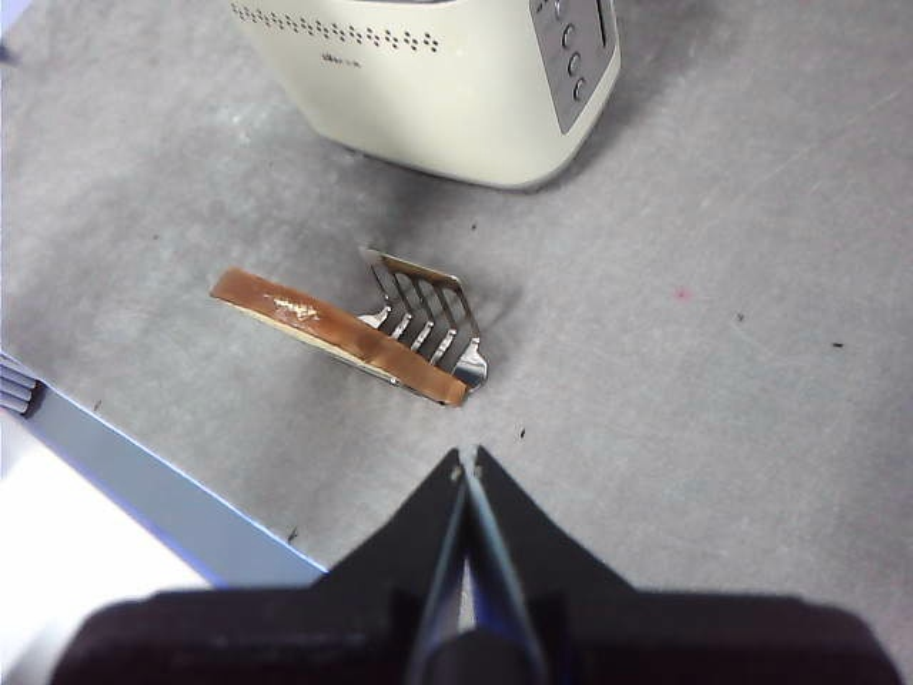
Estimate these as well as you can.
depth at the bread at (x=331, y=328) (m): 0.303
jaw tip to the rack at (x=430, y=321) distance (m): 0.328
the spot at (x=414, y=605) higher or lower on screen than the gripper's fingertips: lower
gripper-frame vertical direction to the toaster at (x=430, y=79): up
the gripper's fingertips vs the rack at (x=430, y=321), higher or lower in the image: lower
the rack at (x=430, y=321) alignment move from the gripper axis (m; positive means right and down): -0.027, 0.078
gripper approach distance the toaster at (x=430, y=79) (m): 0.303
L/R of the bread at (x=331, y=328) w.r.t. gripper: left
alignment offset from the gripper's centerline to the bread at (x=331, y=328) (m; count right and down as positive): -0.065, 0.033
